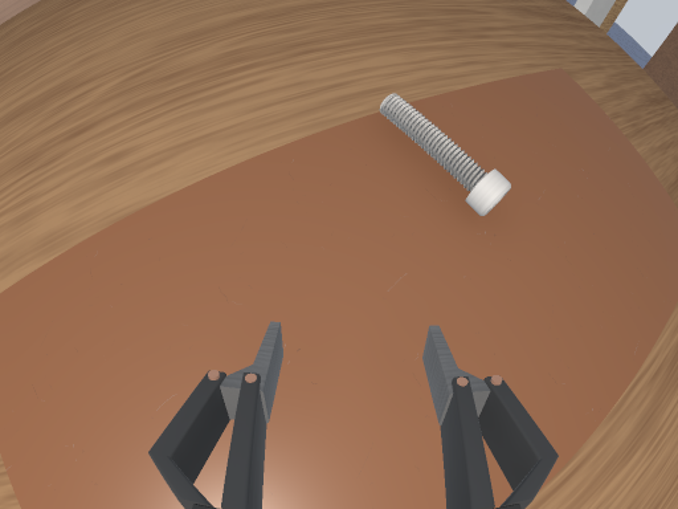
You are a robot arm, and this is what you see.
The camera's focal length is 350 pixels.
Is the bolt within a radius of 100 millimetres around the gripper fingertips?

no

gripper pushed 100 millimetres where it points... still short of the spot at [248, 31]?

yes

Current distance from fingertips to the spot at [64, 292]? A rough figure will do.

about 191 millimetres

I'm teleoperating. How do I nudge the gripper in its own frame to get to the spot at [536, 351]? A rough figure will do.

120 millimetres right, 31 millimetres down and 19 millimetres forward

Relative to my fingertips, how far to the side is the spot at [248, 31]? A rough figure will do.

106 millimetres left

